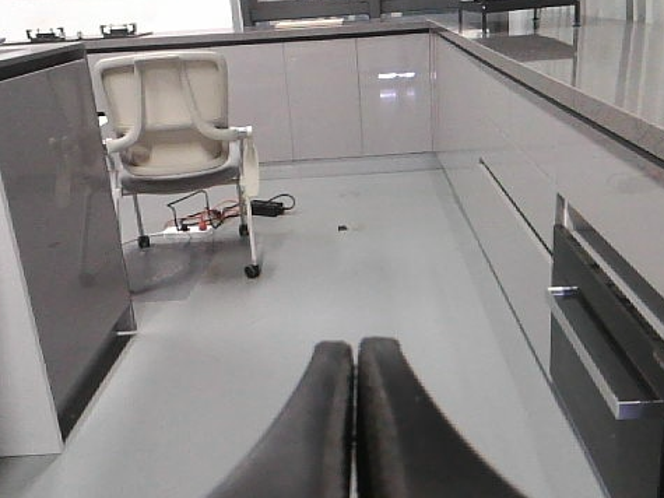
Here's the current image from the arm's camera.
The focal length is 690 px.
[request] Is the floor near (383,267) farther from the camera than point (580,497)? Write 1 for yes and 0 for no.
[reply] 1
[request] For this image, determine the depth of point (379,298). A rough figure will do.
[reply] 2.4 metres
[request] What distance is point (287,189) from the camera at? A rough figure will do.
[reply] 3.8 metres
[request] How far off is point (578,466) from whoever took this picture? A rough figure will do.
[reply] 1.5 metres
[request] Between point (336,227) and point (199,446), what's closest to the camera?
[reply] point (199,446)
[request] depth of point (453,100)
A rough figure will do.
[reply] 2.9 metres
